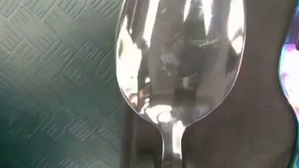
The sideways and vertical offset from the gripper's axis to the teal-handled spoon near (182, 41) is 0.1 inches right and 1.8 inches up.
